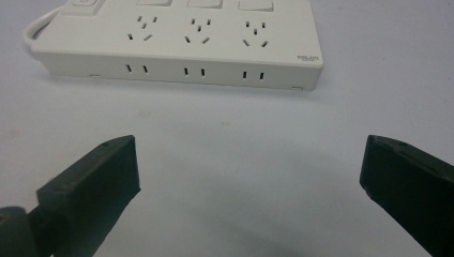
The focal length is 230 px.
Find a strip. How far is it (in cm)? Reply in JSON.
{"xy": [177, 44], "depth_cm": 17.3}
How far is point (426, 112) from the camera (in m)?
0.171
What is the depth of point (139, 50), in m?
0.169
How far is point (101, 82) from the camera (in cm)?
18.4
